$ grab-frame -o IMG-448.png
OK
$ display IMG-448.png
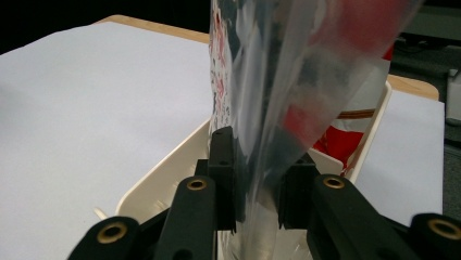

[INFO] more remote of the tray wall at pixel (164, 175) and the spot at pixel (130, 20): the spot at pixel (130, 20)
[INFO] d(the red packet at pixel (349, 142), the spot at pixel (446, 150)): 1.262m
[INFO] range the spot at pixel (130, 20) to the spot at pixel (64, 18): 0.612m
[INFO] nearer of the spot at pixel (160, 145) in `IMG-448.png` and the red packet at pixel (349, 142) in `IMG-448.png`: the red packet at pixel (349, 142) in `IMG-448.png`
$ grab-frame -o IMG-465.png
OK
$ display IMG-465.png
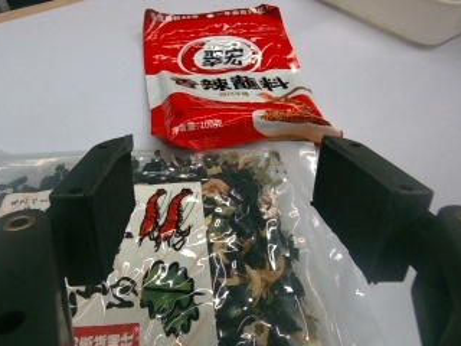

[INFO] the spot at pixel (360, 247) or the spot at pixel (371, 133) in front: the spot at pixel (360, 247)
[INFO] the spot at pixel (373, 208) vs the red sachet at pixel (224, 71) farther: the red sachet at pixel (224, 71)
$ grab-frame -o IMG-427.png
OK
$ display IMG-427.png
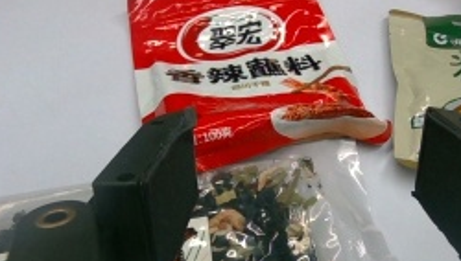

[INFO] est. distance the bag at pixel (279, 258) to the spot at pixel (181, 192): 0.092m
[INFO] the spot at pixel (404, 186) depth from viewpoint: 0.216m
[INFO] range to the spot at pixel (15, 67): 0.326m
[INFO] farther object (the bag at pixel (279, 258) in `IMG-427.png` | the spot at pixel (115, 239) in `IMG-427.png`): the bag at pixel (279, 258) in `IMG-427.png`
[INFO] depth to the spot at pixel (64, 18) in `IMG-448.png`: 1.021m
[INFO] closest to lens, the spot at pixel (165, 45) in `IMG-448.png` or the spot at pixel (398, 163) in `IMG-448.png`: the spot at pixel (398, 163) in `IMG-448.png`
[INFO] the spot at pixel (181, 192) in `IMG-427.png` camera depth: 0.098m
